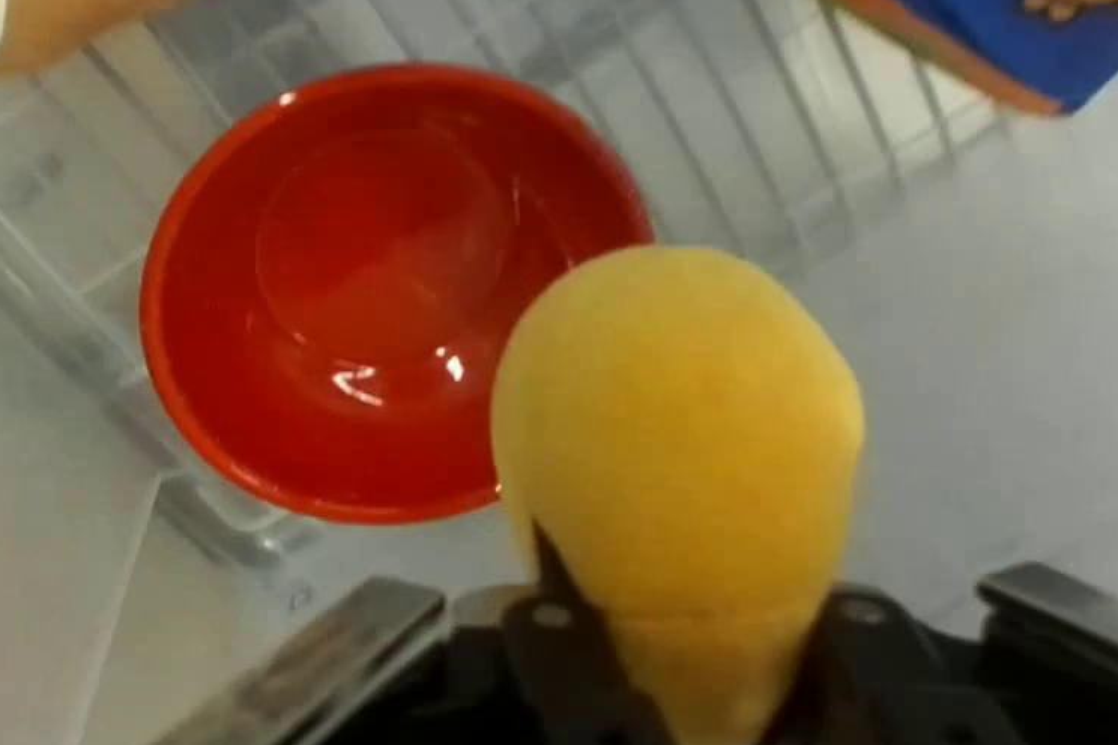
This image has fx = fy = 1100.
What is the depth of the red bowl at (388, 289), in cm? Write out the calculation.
Physical span ≈ 15.2 cm
Opposite edges: (248, 492), (496, 75)
Apparent span = √((496 - 248)² + (492 - 75)²) = 485 px
Depth = focal length · physical span / apparent span = 1100 · 15.2 / 485 = 34.5 cm
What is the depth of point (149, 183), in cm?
36.3
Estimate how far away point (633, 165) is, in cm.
38.2
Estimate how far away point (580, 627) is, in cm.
12.9
